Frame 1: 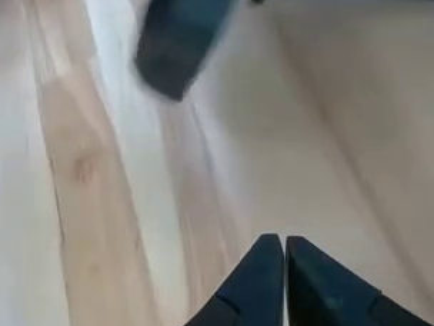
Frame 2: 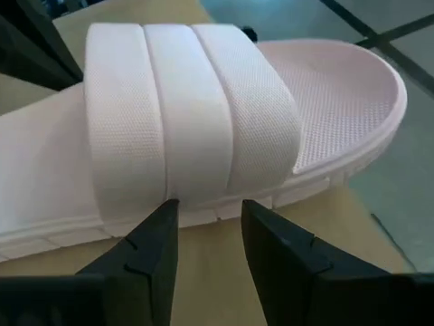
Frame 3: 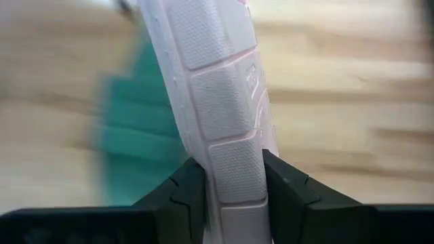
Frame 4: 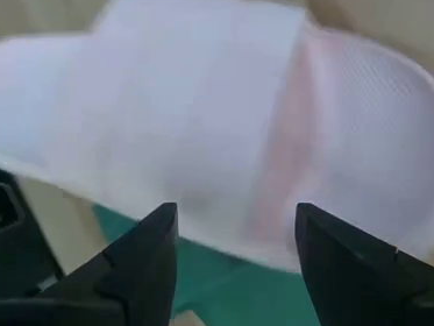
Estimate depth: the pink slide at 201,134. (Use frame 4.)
It's 126 mm away.

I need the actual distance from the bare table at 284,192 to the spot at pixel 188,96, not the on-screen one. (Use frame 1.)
They're about 77 mm apart.

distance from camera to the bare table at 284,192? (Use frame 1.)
The camera is 199 mm from the bare table at 284,192.

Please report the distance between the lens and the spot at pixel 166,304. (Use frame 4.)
Roughly 89 mm.

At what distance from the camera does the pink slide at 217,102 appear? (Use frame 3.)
77 mm from the camera.

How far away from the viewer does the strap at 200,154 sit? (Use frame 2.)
121 mm.

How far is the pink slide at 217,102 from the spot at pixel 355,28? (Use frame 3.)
approx 286 mm

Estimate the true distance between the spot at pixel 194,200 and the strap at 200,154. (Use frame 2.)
~27 mm

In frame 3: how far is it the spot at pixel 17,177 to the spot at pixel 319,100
I get 359 mm.

